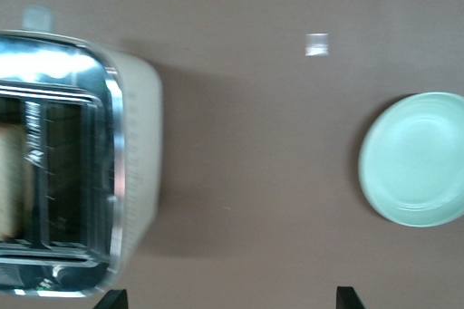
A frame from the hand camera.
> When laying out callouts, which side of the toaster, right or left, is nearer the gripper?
right
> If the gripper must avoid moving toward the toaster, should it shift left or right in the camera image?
right
